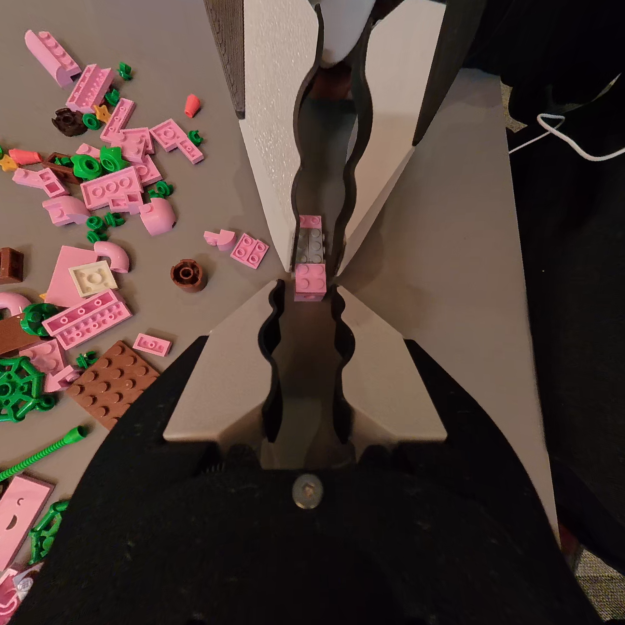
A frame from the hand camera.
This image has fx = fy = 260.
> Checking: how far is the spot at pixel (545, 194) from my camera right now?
183 mm
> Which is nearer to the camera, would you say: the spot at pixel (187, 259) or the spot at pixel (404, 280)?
the spot at pixel (187, 259)
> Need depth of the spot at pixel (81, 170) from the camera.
142 mm
